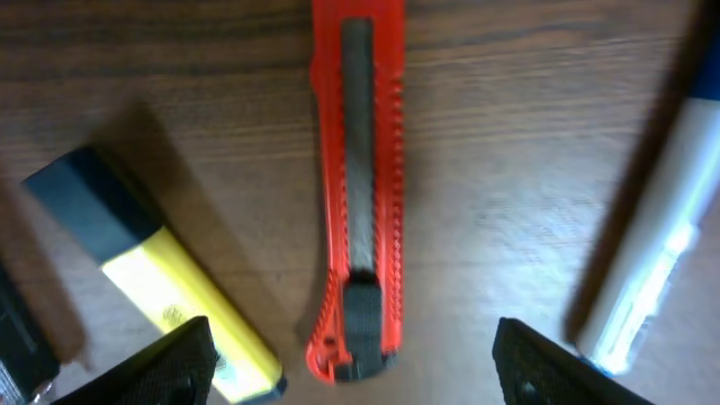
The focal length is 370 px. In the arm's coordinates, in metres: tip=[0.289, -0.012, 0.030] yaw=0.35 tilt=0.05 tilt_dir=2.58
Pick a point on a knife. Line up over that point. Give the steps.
Knife: pixel (358, 191)
Where the gripper would land: (360, 268)
Offset right in the picture ≈ 0.000 m
Offset up in the picture ≈ 0.028 m
Picture right, in the arm's axes = (cos(yaw), sin(yaw)) = (cos(0.35), sin(0.35)) = (0.939, 0.343)
Picture up, in the arm's axes = (-sin(yaw), cos(yaw)) = (-0.343, 0.939)
Move = offset right × picture right + offset up × picture up = 0.000 × (0.939, 0.343) + 0.028 × (-0.343, 0.939) = (-0.010, 0.026) m
New position = tip + move = (0.289, -0.012) + (-0.010, 0.026) = (0.279, 0.014) m
Distance to move = √((-0.010)² + 0.026²) = 0.028 m
Lined up before the move (within 0.02 m)? 0.028 ≥ 0.02, so no
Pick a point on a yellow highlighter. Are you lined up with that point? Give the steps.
Yellow highlighter: pixel (170, 286)
Where the gripper would land: (360, 268)
Offset right in the picture ≈ -0.063 m
Offset up in the picture ≈ -0.005 m
Picture right, in the arm's axes = (cos(yaw), sin(yaw)) = (cos(0.35), sin(0.35)) = (0.939, 0.343)
Picture up, in the arm's axes = (-sin(yaw), cos(yaw)) = (-0.343, 0.939)
Move = offset right × picture right + offset up × picture up = -0.063 × (0.939, 0.343) + (-0.005) × (-0.343, 0.939) = (-0.057, -0.026) m
New position = tip + move = (0.289, -0.012) + (-0.057, -0.026) = (0.232, -0.038) m
Distance to move = √((-0.057)² + (-0.026)²) = 0.063 m
Lined up (within 0.02 m)? 0.063 ≥ 0.02, so no
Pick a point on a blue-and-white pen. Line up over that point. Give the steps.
Blue-and-white pen: pixel (653, 248)
Where the gripper would land: (360, 268)
Offset right in the picture ≈ 0.093 m
Offset up in the picture ≈ 0.012 m
Picture right, in the arm's axes = (cos(yaw), sin(yaw)) = (cos(0.35), sin(0.35)) = (0.939, 0.343)
Picture up, in the arm's axes = (-sin(yaw), cos(yaw)) = (-0.343, 0.939)
Move = offset right × picture right + offset up × picture up = 0.093 × (0.939, 0.343) + 0.012 × (-0.343, 0.939) = (0.083, 0.043) m
New position = tip + move = (0.289, -0.012) + (0.083, 0.043) = (0.372, 0.031) m
Distance to move = √(0.083² + 0.043²) = 0.093 m
Lined up before the move (within 0.02 m)? 0.093 ≥ 0.02, so no
